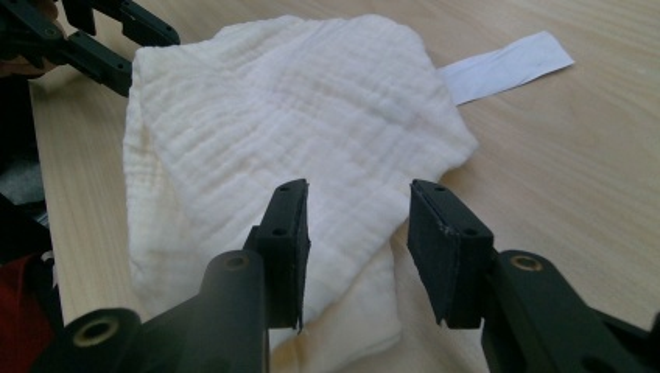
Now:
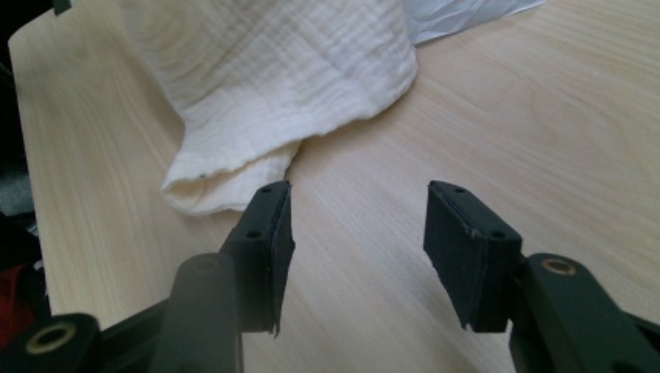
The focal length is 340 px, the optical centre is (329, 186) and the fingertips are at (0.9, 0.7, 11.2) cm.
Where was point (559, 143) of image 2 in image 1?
[602, 146]
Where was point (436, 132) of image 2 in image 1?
[467, 132]
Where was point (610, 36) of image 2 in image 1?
[658, 31]
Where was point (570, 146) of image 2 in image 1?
[614, 150]
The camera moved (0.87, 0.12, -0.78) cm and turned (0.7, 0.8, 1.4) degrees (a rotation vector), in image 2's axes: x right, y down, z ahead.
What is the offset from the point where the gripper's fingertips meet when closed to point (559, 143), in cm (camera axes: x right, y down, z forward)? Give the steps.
Same point in image 1: (602, 146)
Lens distortion: small
Without the rotation = (602, 146) rotated by (-0.7, -0.8, -1.4) degrees = (593, 144)
Parallax in x = 593 - 559 = 34 px
Pixels from centre = 593 - 329 = 264 px
Depth = (focal length × move right - pixels from centre × move ahead) / parallax = (340 × 0.87 - 264 × (-0.78)) / 34 = (295.8 - (-205.92)) / 34 = 501.72 / 34 = 14.8 cm
Right of the camera = (x - centre x) × depth / focal length = (559 - 329) × 14.8 / 340 = 10.0 cm
Down from the camera = (y - centre y) × depth / focal length = (143 - 186) × 14.8 / 340 = -1.9 cm
From the fingertips = (right, down, depth) - fingertips = (10.0, -1.9, 14.8) - (0.9, 0.7, 11.2) = (9.1, -2.6, 3.6) cm
Between the fingers? no
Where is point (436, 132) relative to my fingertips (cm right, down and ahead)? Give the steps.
Same point in image 1: (467, 132)
Lens distortion: small
Without the rotation = (467, 132) rotated by (-0.7, -0.8, -1.4) degrees = (460, 133)
Parallax in x = 460 - 436 = 24 px
Pixels from centre = 460 - 329 = 131 px
Depth = (focal length × move right - pixels from centre × move ahead) / parallax = (340 × 0.87 - 131 × (-0.78)) / 24 = (295.8 - (-102.18)) / 24 = 397.98 / 24 = 16.6 cm
Right of the camera = (x - centre x) × depth / focal length = (436 - 329) × 16.6 / 340 = 5.2 cm
Down from the camera = (y - centre y) × depth / focal length = (132 - 186) × 16.6 / 340 = -2.6 cm
From the fingertips = (right, down, depth) - fingertips = (5.2, -2.6, 16.6) - (0.9, 0.7, 11.2) = (4.3, -3.3, 5.4) cm
Between the fingers? no
